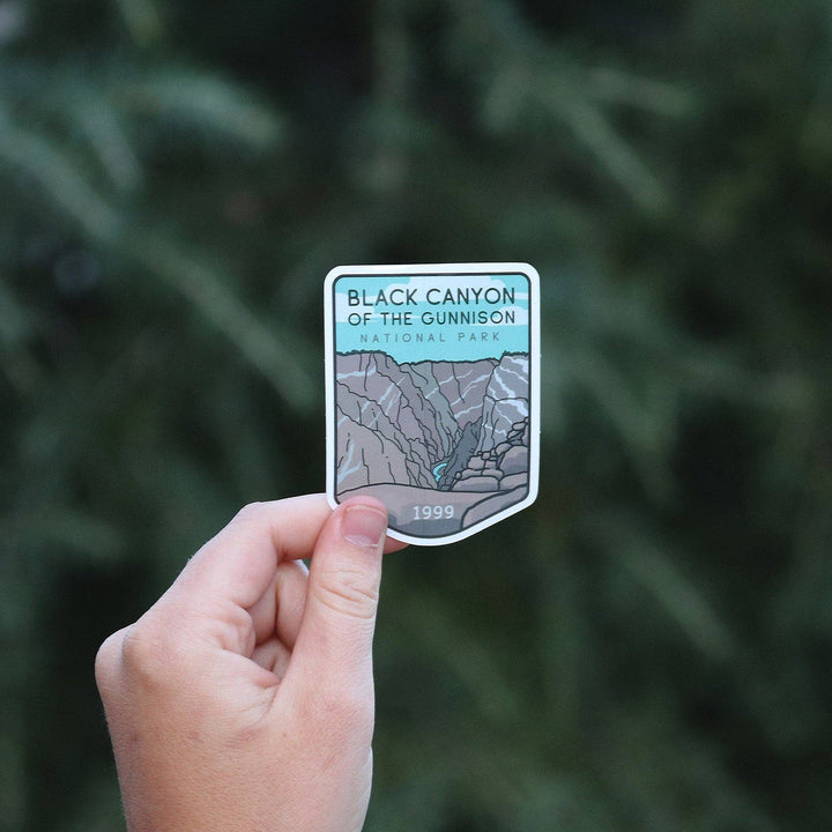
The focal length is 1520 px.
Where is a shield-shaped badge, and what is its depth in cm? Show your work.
Pixel: (433, 393)
Edge pixels: (426, 266), (440, 541)
Size in pixels = sqrt((440 - 426)**2 + (541 - 266)**2) = 275 px
Actual size ~ 7.4 cm
Depth = focal length * actual size / size in pixels = 1520 * 7.4 / 275 = 40.9 cm
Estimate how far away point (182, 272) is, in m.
0.533
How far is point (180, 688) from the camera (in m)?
0.368
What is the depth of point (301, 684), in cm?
37.1
